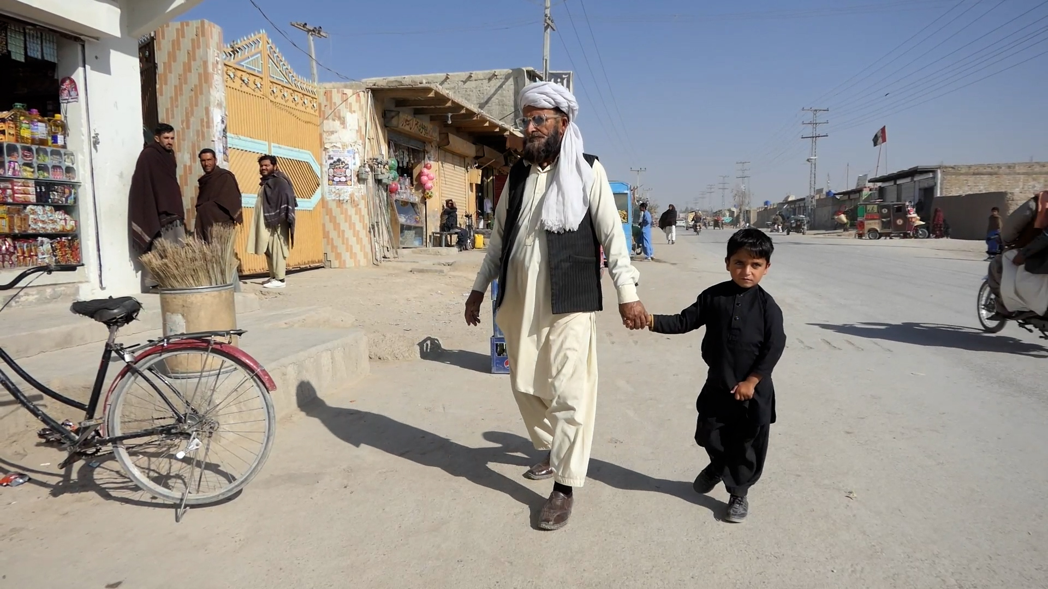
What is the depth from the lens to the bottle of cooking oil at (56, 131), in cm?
562.9
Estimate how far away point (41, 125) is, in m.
5.531
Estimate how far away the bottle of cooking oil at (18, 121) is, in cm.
545.7
